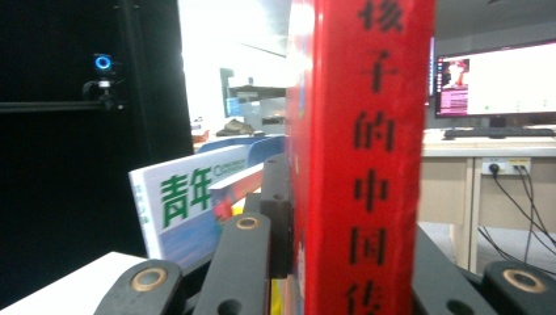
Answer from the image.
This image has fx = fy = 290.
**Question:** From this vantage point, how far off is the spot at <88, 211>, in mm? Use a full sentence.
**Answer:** The camera is separated from the spot at <88, 211> by 1362 mm.

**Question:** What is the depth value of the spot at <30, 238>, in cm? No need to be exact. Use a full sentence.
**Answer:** Along the camera's viewing axis, the spot at <30, 238> is 116 cm out.

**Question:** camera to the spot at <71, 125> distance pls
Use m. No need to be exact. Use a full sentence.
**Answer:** The distance from the camera to the spot at <71, 125> is 1.30 m.

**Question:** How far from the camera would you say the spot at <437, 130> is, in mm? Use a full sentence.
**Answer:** Seen from the camera, the spot at <437, 130> lies at a depth of 1678 mm.

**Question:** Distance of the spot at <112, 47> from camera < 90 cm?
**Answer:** nope

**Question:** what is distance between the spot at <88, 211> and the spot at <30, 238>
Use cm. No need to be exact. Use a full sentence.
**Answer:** The distance of the spot at <88, 211> from the spot at <30, 238> is about 24 cm.

